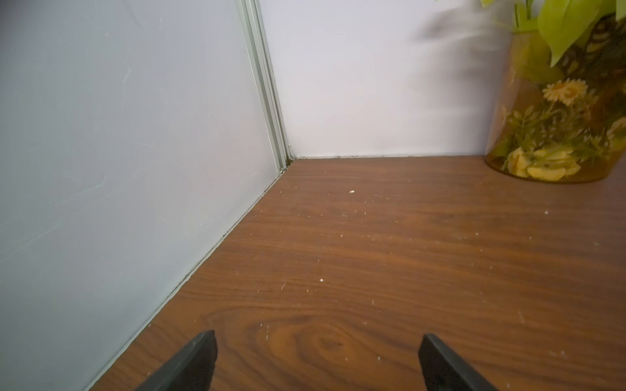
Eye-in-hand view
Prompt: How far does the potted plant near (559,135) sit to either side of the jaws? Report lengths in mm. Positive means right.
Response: 315

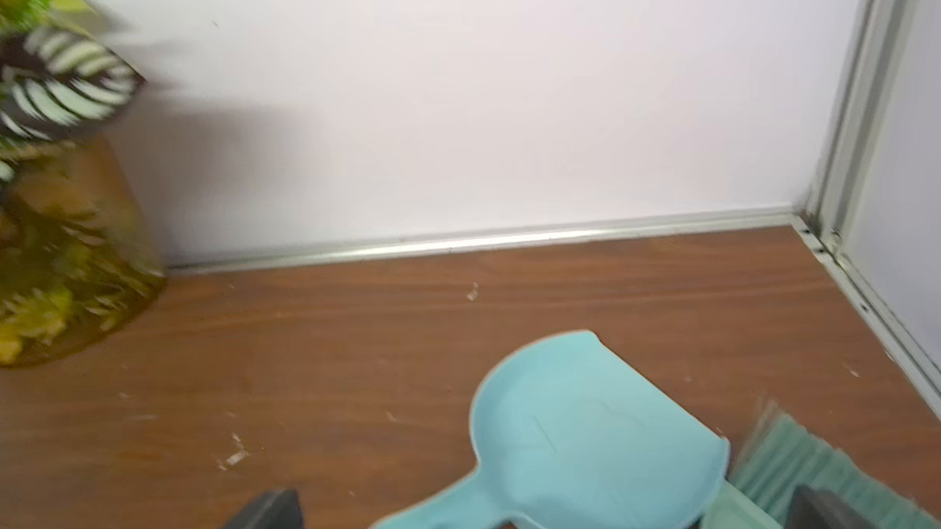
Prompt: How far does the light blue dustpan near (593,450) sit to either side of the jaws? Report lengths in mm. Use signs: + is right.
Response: 41

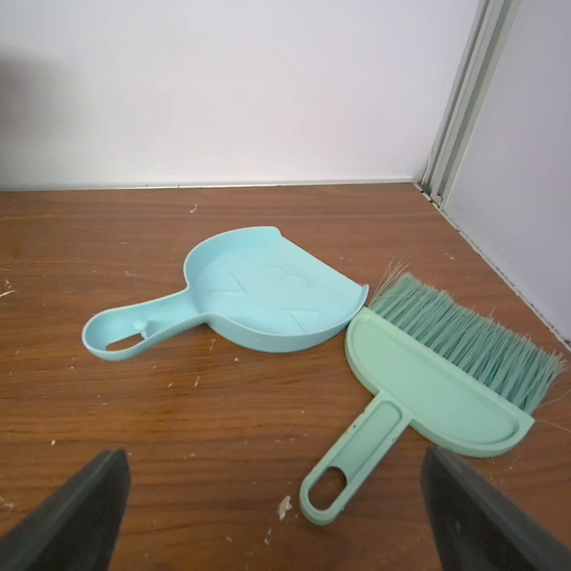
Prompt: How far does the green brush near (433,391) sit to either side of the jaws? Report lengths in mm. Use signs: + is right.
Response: 107

